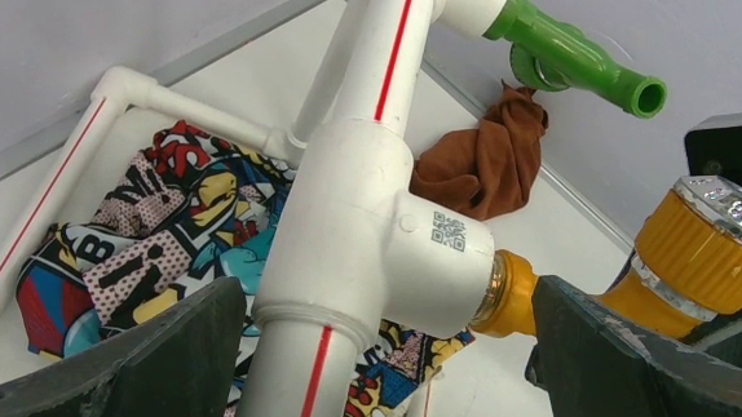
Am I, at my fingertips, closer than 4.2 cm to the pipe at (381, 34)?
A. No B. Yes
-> A
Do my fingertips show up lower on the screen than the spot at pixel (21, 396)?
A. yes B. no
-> B
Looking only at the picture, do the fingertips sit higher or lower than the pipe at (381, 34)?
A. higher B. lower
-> B
